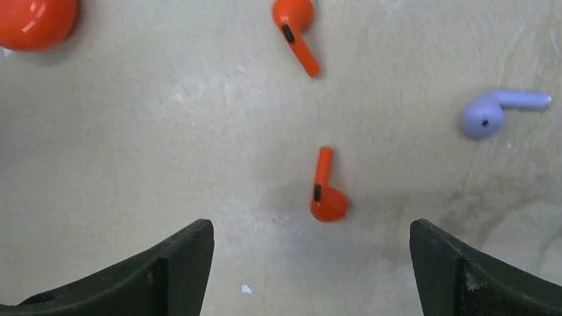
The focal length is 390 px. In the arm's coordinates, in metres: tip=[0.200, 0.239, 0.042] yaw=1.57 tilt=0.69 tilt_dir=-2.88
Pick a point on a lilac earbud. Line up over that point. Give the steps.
Lilac earbud: at (494, 112)
Going straight down, the gripper lands at: (320, 215)
Offset right in the image ≈ 0.067 m
Offset up in the image ≈ 0.044 m
Image right, in the arm's axes = (cos(yaw), sin(yaw)) = (cos(1.57), sin(1.57)) = (0.001, 1.000)
Image up, in the arm's axes = (-sin(yaw), cos(yaw)) = (-1.000, 0.001)
Move = offset right · image right + offset up · image up = 0.067 · (0.001, 1.000) + 0.044 · (-1.000, 0.001) = (-0.044, 0.067) m
Goal = tip + move = (0.200, 0.239) + (-0.044, 0.067) = (0.156, 0.306) m
Distance to move = √((-0.044)² + 0.067²) = 0.080 m
Lined up already (within 0.02 m)? 0.080 ≥ 0.02, so no
